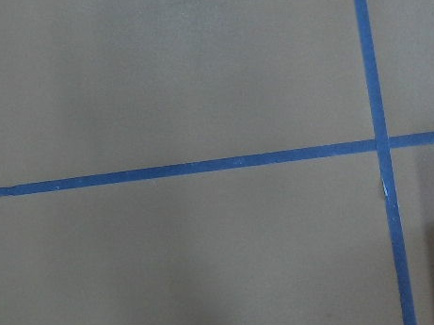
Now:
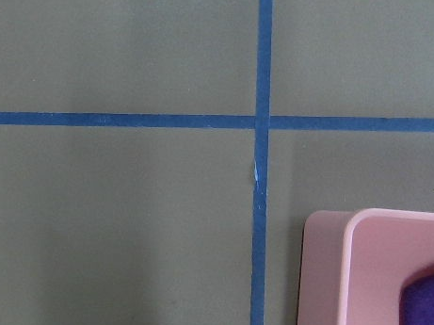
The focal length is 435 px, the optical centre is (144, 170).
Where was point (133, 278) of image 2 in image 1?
[288, 298]
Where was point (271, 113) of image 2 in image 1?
[389, 134]
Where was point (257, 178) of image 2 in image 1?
[387, 193]
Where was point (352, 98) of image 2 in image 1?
out of view
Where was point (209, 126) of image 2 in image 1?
[335, 154]
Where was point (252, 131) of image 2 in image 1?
[375, 152]
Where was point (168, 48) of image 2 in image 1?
[287, 92]
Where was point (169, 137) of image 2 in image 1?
[301, 168]
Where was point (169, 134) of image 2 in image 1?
[300, 165]
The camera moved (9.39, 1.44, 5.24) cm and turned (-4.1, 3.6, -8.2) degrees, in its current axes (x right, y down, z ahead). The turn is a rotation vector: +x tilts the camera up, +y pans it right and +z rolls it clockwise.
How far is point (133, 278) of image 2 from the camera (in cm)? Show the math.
Match in image 1: (288, 298)
Lens distortion: small
Corrected for the turn = (288, 298) rotated by (4.1, -3.6, 8.2) degrees = (239, 280)
Parallax in x = 239 − 133 = 106 px
Pixels from centre = 239 − 144 = 95 px
Depth = (focal length × move right − pixels from centre × move ahead) / parallax = (435 × 9.39 − 95 × 5.24) / 106 = (4084.65 − 497.8) / 106 = 3586.85 / 106 = 33.8 cm
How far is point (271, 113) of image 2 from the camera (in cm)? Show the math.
Match in image 1: (389, 134)
Lens distortion: small
Corrected for the turn = (389, 134) rotated by (4.1, -3.6, 8.2) degrees = (360, 137)
Parallax in x = 360 − 271 = 89 px
Pixels from centre = 360 − 144 = 216 px
Depth = (focal length × move right − pixels from centre × move ahead) / parallax = (435 × 9.39 − 216 × 5.24) / 89 = (4084.65 − 1131.84) / 89 = 2952.81 / 89 = 33.2 cm
